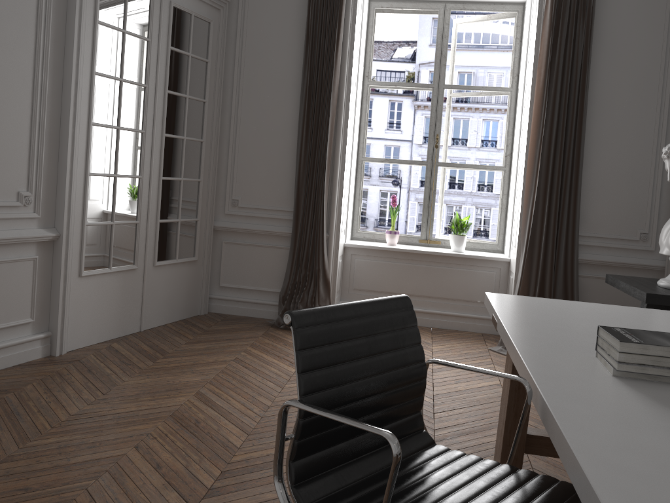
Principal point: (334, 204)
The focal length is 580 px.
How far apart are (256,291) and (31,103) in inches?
95.8

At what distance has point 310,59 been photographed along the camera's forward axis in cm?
493

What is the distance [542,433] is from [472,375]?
56.4 inches

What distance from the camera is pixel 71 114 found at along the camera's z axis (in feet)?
11.9

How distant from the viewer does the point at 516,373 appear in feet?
7.86

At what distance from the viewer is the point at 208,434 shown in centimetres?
275

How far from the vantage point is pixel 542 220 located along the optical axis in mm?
4568

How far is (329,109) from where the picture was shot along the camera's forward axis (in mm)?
4891

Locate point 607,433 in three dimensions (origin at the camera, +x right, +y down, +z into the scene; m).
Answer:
(0.58, 0.49, 1.23)

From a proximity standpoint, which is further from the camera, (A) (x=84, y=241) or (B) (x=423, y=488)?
(A) (x=84, y=241)

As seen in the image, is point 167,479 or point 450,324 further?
point 450,324

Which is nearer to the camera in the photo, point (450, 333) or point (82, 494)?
point (82, 494)

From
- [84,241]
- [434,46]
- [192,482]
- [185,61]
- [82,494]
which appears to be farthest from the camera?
[434,46]

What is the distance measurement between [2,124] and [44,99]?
31 centimetres

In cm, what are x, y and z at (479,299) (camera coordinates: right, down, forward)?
(129, 85, 516)

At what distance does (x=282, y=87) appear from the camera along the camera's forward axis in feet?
16.5

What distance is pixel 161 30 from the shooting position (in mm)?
4316

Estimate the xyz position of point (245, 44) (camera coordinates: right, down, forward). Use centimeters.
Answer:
(-78, -141, 508)

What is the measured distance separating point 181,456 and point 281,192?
2.83m

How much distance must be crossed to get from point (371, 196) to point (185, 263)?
13.4 ft

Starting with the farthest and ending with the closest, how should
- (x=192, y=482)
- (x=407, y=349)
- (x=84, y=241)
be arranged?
(x=84, y=241) → (x=192, y=482) → (x=407, y=349)

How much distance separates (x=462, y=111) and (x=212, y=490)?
22.5ft

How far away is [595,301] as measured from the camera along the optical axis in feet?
15.3
